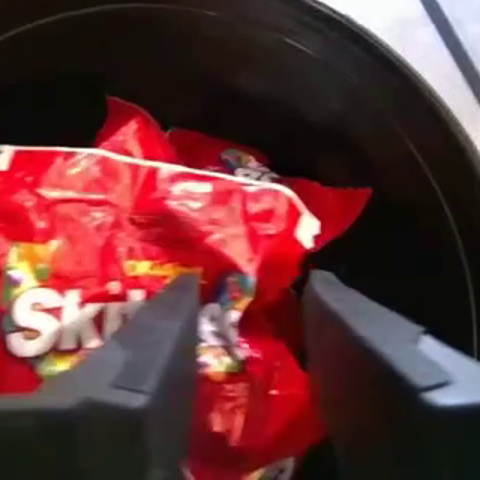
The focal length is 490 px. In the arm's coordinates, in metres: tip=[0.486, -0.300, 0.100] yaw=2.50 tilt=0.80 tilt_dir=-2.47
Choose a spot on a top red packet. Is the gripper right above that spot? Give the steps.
Top red packet: at (237, 264)
Where the gripper would land: (255, 297)
Offset right in the image ≈ -0.005 m
Offset up in the image ≈ 0.006 m
Image right, in the arm's axes = (cos(yaw), sin(yaw)) = (cos(2.50), sin(2.50)) = (-0.801, 0.598)
Image up, in the arm's axes = (-sin(yaw), cos(yaw)) = (-0.598, -0.801)
Move = offset right × image right + offset up × image up = -0.005 × (-0.801, 0.598) + 0.006 × (-0.598, -0.801) = (0.000, -0.008) m
Goal = tip + move = (0.486, -0.300) + (0.000, -0.008) = (0.486, -0.308) m
Distance to move = √(0.000² + (-0.008)²) = 0.008 m
Lined up (within 0.02 m)? 0.008 < 0.02, so yes
